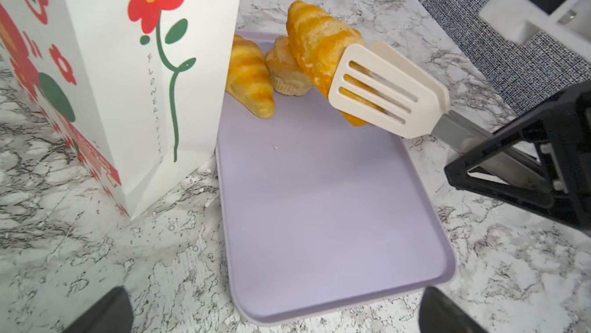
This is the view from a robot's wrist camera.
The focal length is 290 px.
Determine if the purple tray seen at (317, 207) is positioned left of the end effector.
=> no
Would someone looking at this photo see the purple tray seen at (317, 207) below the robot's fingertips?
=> no
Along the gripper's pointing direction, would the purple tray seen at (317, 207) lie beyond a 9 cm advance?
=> yes
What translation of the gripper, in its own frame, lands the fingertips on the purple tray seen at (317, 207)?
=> right: 5.6 cm, down: 13.6 cm, forward: 21.1 cm
